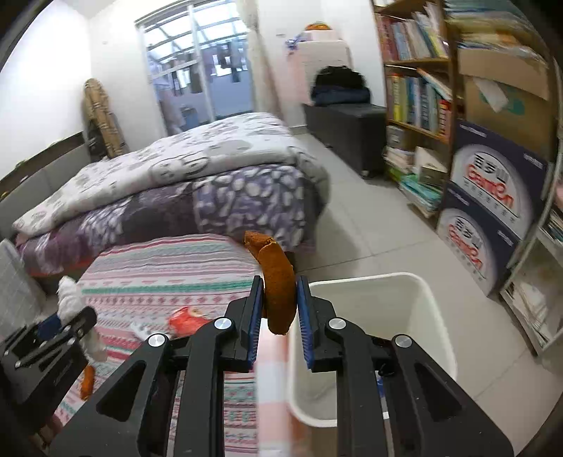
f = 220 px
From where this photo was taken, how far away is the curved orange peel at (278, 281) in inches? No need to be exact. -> 4 inches
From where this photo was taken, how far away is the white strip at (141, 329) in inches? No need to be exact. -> 11 inches
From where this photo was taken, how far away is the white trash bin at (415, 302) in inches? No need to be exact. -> 12 inches
